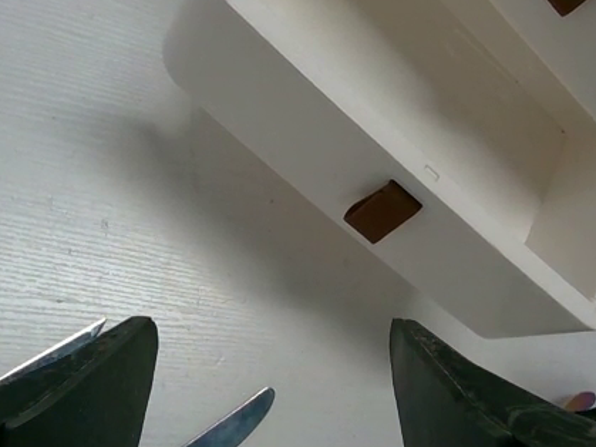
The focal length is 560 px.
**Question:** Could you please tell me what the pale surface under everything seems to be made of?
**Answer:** White-painted wood or wood-effect laminate

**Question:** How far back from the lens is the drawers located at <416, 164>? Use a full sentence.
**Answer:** The drawers located at <416, 164> is at a depth of 25.6 centimeters.

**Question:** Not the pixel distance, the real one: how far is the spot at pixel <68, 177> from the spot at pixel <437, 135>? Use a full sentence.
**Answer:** Measured in 3D, the distance from the spot at pixel <68, 177> to the spot at pixel <437, 135> is 22.3 centimeters.

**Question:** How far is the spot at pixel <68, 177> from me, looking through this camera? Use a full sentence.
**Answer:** From the lens, the spot at pixel <68, 177> is about 32.6 centimeters away.

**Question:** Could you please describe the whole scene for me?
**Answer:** A white, drawer-like container with a brown block on its front is on or just above a pale surface with a wood-grain look. Two dark gripper fingers come in from the bottom of the view, and pointed, blade-like metallic objects are near the bottom and lower left. Part of another white piece with a brown block is at the top right.

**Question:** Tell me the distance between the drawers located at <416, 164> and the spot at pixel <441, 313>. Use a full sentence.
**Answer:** The vector from the drawers located at <416, 164> to the spot at pixel <441, 313> has a length of 20.7 centimeters.

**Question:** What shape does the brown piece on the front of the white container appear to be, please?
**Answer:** Roughly square or rectangular

